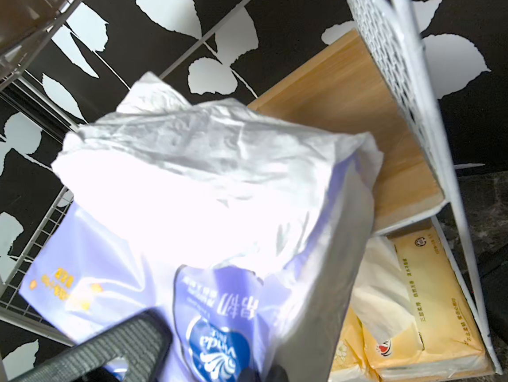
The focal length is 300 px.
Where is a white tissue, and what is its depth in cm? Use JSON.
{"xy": [204, 181], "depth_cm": 10.3}
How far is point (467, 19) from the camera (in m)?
0.286
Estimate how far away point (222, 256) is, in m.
0.107
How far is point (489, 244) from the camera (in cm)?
33.5
